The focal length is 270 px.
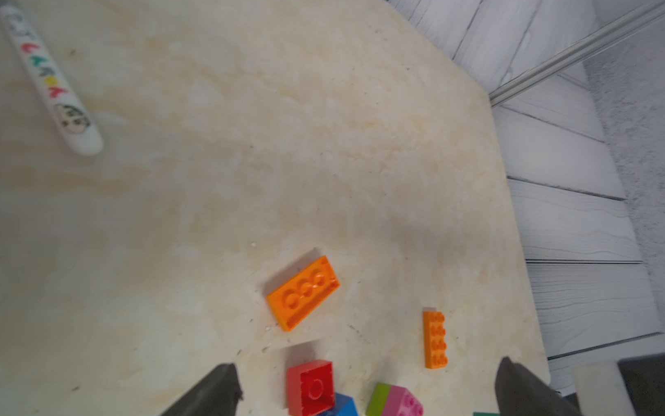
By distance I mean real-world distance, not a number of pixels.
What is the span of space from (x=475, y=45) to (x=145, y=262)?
72.6 cm

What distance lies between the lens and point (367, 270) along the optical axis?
1.000ft

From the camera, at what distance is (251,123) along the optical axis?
0.26 meters

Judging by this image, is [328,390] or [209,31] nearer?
[328,390]

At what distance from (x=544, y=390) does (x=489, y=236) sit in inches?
21.13

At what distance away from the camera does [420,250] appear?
1.232ft

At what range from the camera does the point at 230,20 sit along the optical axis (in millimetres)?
277

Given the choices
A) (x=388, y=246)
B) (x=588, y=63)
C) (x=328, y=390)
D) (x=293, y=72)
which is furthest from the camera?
(x=588, y=63)

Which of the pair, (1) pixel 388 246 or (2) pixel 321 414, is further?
(1) pixel 388 246

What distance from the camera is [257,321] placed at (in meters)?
0.22

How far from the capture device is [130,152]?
0.20 meters

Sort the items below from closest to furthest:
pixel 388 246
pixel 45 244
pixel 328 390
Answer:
1. pixel 45 244
2. pixel 328 390
3. pixel 388 246

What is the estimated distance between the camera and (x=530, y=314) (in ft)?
1.90

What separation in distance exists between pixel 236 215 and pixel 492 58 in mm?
721

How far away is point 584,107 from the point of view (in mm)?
615

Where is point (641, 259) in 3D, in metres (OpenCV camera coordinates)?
(0.673, 0.104, 0.526)

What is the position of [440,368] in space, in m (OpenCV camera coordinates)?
(0.135, 0.188, 0.326)

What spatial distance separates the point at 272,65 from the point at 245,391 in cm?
27.6

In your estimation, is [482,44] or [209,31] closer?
[209,31]

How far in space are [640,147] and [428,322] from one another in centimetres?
64.8

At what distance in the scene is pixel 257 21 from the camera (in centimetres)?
29.6

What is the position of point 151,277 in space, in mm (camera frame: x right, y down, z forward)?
(-115, 42, 189)

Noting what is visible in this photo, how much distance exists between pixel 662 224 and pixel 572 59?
39.8 centimetres
